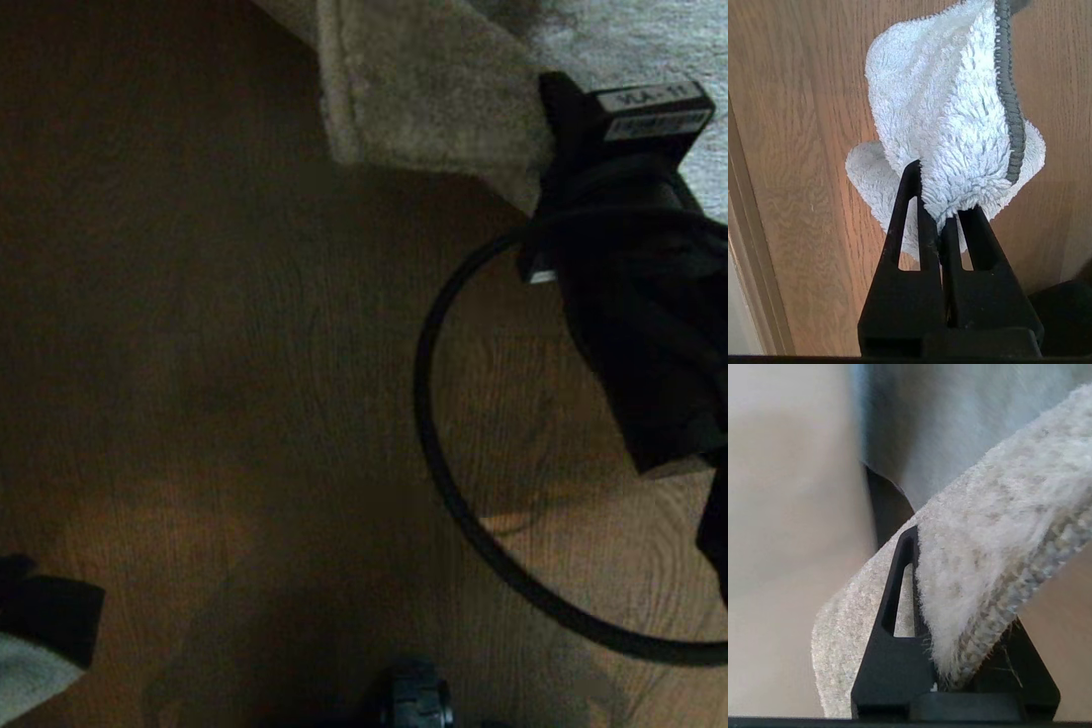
How far from the camera would you say the point at [789, 202] is, in metres?
=> 0.504 m
How far from the camera would you say the point at [821, 204] is, in metres?
=> 0.507 m
How far from the camera would you say the point at [811, 327] is, in metres?
=> 0.613 m
How far from the camera would you say the point at [842, 329] is, in metres?
=> 0.617 m
How far from the camera would you say the point at [777, 329] is, in metres?
=> 0.583 m
